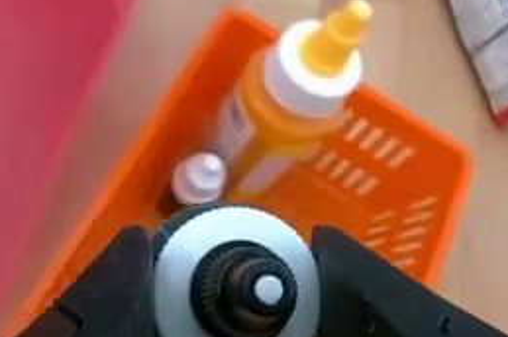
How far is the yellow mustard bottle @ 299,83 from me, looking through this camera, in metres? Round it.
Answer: 0.19 metres.
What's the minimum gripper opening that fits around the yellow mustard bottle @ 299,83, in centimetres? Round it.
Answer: 3 centimetres.
